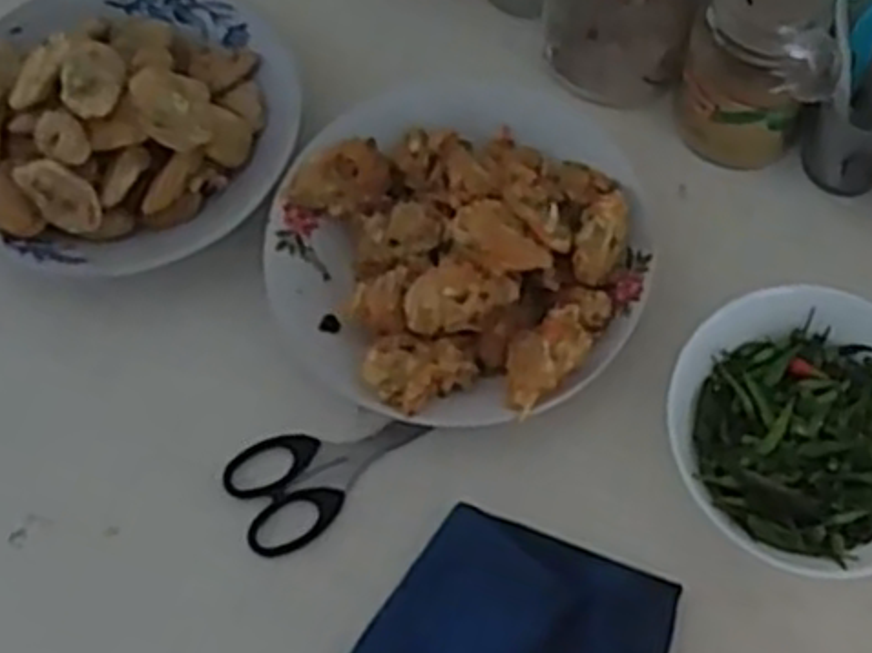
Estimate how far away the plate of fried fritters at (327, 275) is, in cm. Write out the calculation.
Edge pixels: (263, 254), (654, 254)
Physical span ≈ 21.1 cm
Apparent span = 654 − 263 = 391 px
Focal length ≈ 1160 px
Distance from the camera = focal length × physical span / apparent span = 1160 × 21.1 / 391 = 62.6 cm
